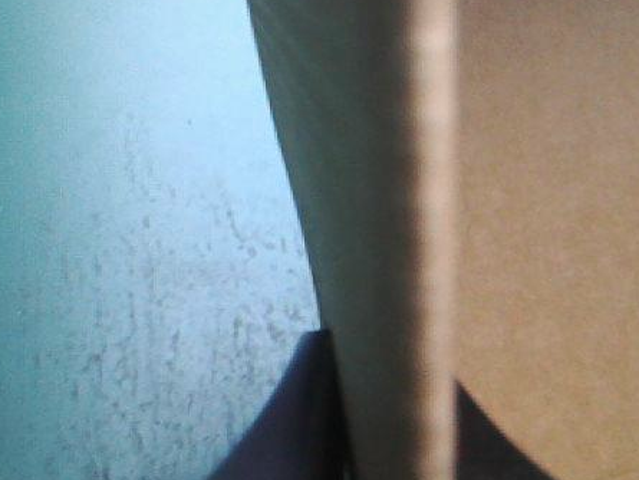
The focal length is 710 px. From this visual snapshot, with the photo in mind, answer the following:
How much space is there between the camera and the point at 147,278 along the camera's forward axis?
15.88 inches

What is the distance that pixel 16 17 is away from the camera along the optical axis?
474mm

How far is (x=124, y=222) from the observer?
417 millimetres

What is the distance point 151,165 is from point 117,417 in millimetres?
151

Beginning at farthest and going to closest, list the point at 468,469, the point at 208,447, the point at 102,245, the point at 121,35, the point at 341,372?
the point at 121,35 > the point at 102,245 > the point at 208,447 > the point at 341,372 > the point at 468,469

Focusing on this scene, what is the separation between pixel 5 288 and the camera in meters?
0.387

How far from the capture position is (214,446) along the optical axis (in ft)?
1.205

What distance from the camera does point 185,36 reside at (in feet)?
1.621

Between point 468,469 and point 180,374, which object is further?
point 180,374

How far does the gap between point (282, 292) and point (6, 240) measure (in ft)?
0.497

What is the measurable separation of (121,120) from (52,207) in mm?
73

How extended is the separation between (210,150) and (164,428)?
0.173m

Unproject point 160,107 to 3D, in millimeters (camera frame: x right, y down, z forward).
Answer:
(-102, -86, 461)

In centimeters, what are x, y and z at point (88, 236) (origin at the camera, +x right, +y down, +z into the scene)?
(-12.9, -0.3, 40.9)

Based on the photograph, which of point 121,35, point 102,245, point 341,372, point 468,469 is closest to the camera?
point 468,469

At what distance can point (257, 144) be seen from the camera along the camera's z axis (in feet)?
1.513

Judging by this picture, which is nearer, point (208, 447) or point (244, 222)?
point (208, 447)

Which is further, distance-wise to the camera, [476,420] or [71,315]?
[71,315]

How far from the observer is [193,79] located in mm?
477

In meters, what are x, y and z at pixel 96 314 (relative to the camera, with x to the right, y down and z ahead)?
(-0.117, 0.039, 0.389)

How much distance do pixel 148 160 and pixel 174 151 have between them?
0.055 feet

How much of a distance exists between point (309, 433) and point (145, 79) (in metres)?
0.419

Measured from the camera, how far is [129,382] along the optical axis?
0.375 m
